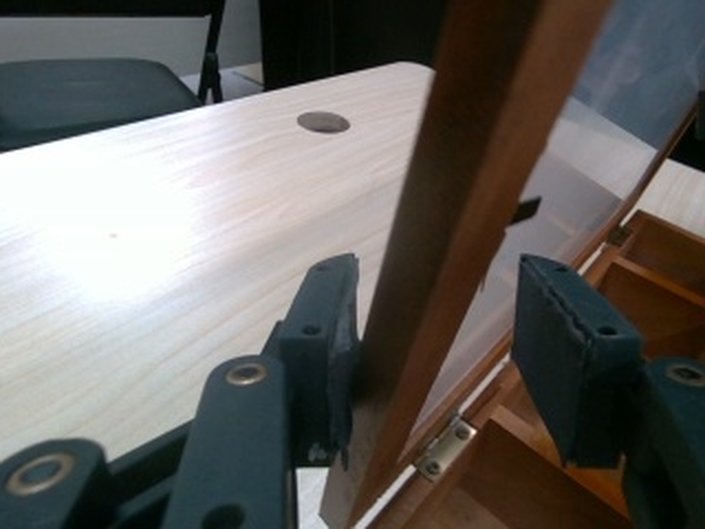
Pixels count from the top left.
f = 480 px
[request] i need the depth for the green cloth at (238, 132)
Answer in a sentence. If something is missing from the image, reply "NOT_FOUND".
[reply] NOT_FOUND
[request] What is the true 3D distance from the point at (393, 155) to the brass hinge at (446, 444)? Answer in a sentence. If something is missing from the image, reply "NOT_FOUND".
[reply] It's about 30.9 centimeters.
